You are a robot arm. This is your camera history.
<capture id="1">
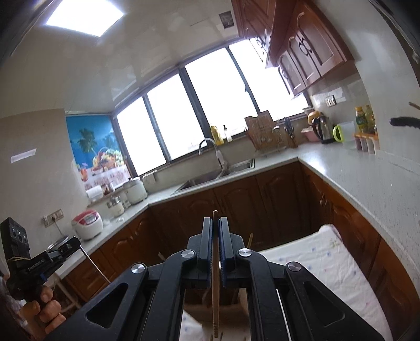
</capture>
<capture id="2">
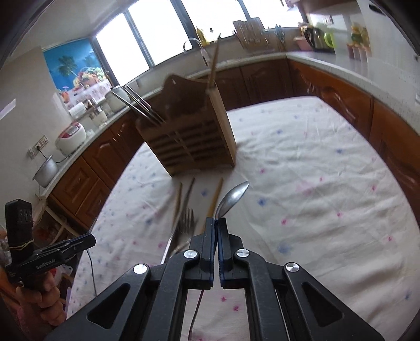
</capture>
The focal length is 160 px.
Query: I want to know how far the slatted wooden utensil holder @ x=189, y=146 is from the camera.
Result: about 27 cm
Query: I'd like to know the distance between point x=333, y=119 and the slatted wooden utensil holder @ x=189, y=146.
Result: about 33 cm
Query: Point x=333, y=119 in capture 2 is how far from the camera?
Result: about 28 cm
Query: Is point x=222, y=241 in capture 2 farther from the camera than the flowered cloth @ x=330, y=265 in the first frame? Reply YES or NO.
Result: NO
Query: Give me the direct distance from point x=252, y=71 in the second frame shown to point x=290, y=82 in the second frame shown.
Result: about 29 cm
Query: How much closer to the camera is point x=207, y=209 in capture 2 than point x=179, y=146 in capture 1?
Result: 184 cm
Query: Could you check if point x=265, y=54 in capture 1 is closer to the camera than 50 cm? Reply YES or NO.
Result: NO
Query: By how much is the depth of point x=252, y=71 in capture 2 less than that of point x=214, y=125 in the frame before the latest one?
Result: 77 cm
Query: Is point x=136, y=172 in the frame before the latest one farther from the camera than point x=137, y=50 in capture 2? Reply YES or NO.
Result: YES
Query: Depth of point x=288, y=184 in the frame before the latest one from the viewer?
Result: about 114 cm
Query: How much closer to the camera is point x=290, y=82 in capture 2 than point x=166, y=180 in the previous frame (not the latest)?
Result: 111 cm
